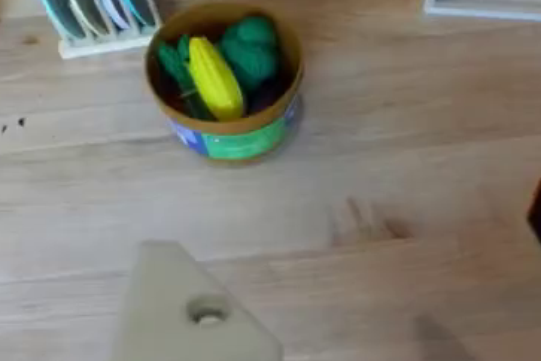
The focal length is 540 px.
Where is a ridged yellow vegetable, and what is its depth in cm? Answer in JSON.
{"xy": [216, 84], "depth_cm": 46.3}
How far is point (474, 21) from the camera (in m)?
0.604
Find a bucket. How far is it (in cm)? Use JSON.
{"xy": [236, 140], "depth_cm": 47.2}
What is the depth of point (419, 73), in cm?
57.7
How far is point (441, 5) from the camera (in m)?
0.606
